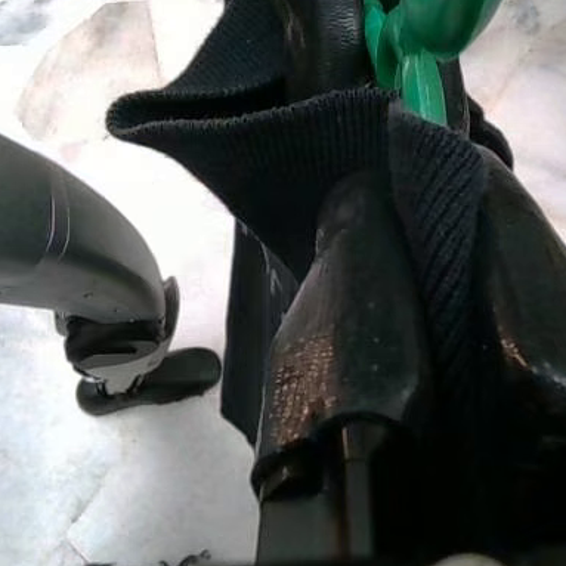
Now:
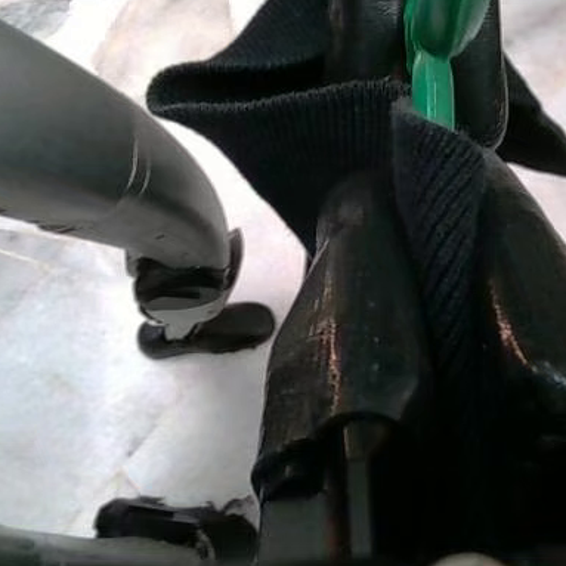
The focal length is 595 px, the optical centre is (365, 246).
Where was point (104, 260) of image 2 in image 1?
[35, 317]
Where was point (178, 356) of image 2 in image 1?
[121, 411]
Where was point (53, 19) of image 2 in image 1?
out of view
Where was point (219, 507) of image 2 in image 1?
out of view
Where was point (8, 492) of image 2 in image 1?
out of view
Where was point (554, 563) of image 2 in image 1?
on the gripper
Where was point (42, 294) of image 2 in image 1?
out of view
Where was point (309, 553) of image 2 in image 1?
on the gripper
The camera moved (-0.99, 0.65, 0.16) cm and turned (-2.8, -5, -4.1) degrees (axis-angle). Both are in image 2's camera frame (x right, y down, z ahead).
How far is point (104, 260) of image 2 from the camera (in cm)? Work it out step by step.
In image 1: (35, 317)
Lens distortion: small
Without the rotation = (35, 317) rotated by (2.8, 5, 4.1) degrees = (98, 264)
Shift in x = 98 - 104 = -6 px, too small to triangulate
Depth ~ 93.0 cm
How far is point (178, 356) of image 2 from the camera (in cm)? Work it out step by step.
In image 1: (121, 411)
Lens distortion: small
Without the rotation = (121, 411) rotated by (2.8, 5, 4.1) degrees = (172, 360)
Shift in x = 172 - 178 = -6 px, too small to triangulate
Depth ~ 87.2 cm
